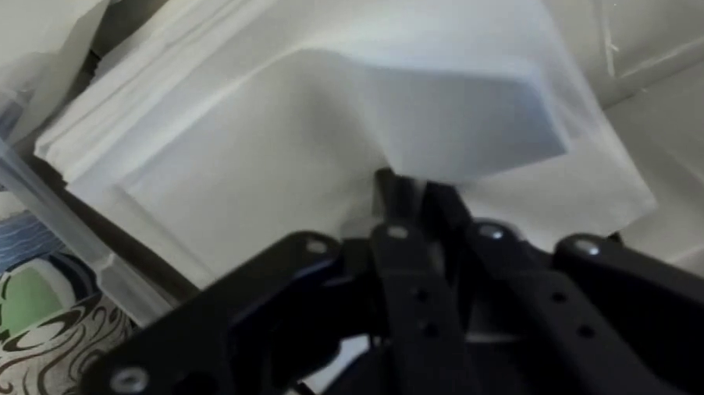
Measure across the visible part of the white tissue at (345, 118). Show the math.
Actual span ≈ 12.8 cm
Edges: (134, 237), (546, 7)
Apparent span = √((546 − 134)² + (237 − 7)²) = 472 px
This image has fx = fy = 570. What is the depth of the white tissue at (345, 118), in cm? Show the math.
Distance from the camera = focal length × actual span / apparent span = 570 × 12.8 / 472 = 15.5 cm
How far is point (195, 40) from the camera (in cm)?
14.6
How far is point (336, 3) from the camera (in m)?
0.138
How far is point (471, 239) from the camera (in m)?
0.125
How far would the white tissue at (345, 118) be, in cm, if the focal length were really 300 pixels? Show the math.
Distance from the camera = focal length × actual span / apparent span = 300 × 12.8 / 472 = 8.1 cm
